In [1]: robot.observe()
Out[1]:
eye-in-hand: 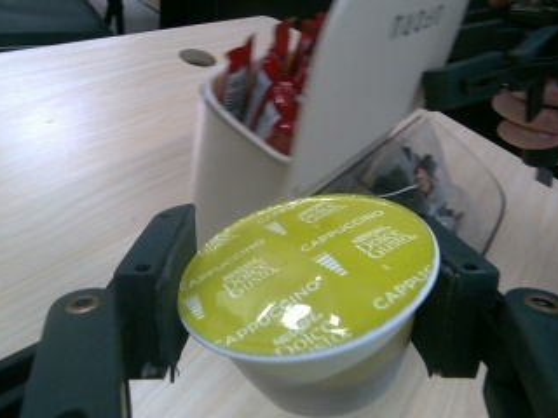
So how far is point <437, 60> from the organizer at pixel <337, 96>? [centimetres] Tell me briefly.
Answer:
Close to 11.8 cm.
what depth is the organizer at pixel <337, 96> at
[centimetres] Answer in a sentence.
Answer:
The camera is 15.0 cm from the organizer at pixel <337, 96>.
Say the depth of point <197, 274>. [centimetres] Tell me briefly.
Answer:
Somewhere near 8.3 cm.
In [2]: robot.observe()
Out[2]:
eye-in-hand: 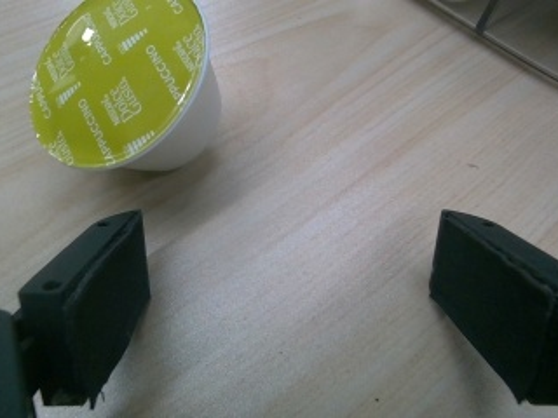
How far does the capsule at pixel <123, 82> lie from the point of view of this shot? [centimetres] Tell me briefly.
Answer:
Maybe 9.5 cm.
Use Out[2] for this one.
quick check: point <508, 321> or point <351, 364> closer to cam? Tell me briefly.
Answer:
point <508, 321>
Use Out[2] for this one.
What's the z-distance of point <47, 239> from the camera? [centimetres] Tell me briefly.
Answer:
Around 10.9 cm.
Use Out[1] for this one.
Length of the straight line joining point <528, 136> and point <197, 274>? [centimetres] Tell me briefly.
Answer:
Around 27.6 cm.
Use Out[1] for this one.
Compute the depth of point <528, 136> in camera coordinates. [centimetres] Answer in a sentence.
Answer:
Point <528, 136> sits about 27.2 cm away.
